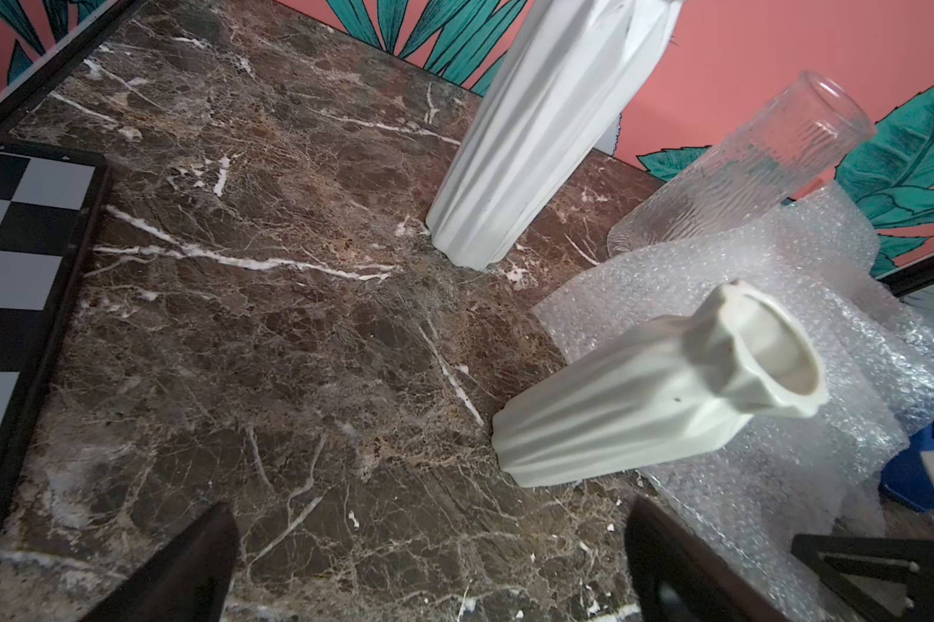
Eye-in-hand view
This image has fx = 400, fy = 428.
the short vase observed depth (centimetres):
17.5
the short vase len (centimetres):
18.0
